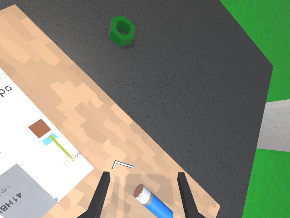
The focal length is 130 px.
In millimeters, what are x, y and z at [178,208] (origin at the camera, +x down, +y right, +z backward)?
(174, 59, -237)

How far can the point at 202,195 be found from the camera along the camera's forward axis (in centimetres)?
26.2

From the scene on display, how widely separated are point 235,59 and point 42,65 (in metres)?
0.44

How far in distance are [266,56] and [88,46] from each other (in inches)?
100.65

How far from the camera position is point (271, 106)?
935 mm

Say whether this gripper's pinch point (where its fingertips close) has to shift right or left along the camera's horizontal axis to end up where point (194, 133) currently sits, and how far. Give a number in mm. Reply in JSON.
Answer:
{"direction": "right", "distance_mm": 104}

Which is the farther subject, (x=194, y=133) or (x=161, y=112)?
(x=194, y=133)

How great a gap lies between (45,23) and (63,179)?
21.8cm

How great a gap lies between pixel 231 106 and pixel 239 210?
0.24 meters

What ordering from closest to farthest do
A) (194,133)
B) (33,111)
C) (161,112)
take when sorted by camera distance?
1. (33,111)
2. (161,112)
3. (194,133)

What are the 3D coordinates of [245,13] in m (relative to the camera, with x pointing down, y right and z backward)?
(-1.291, 1.356, -1.822)

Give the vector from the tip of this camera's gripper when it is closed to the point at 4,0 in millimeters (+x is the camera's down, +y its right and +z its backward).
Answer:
(-209, -183, -41)

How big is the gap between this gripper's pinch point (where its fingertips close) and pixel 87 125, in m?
0.11

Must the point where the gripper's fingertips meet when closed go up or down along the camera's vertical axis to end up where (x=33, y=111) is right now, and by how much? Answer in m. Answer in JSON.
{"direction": "up", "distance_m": 0.064}

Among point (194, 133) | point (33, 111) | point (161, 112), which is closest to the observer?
point (33, 111)

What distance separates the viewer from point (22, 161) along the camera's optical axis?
0.16 m

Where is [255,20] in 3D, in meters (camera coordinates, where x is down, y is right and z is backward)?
(-1.261, 1.575, -1.916)

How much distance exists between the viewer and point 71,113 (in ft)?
0.62

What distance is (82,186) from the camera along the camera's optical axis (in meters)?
0.18

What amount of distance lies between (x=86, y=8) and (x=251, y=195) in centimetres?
195.2

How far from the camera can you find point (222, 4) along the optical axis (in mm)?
382

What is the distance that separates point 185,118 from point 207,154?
94 millimetres

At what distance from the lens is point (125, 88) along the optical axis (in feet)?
0.75

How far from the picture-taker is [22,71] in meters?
0.17

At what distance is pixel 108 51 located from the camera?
0.23 meters
